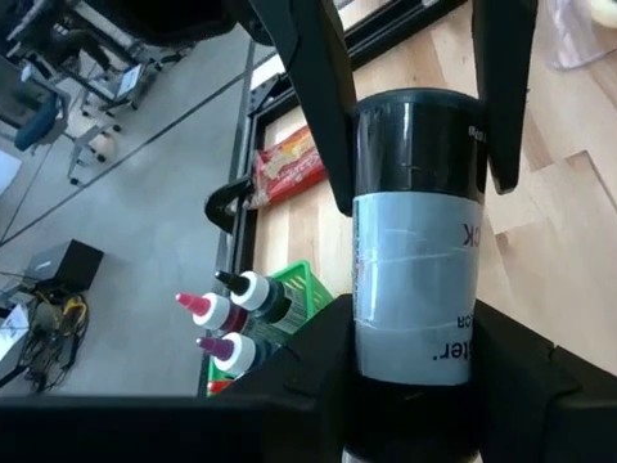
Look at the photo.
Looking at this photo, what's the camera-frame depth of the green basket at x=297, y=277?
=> About 35.9cm from the camera.
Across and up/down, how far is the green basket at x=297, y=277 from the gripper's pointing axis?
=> Go 7.2cm left and 10.1cm down.
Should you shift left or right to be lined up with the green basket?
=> Left, that's it.
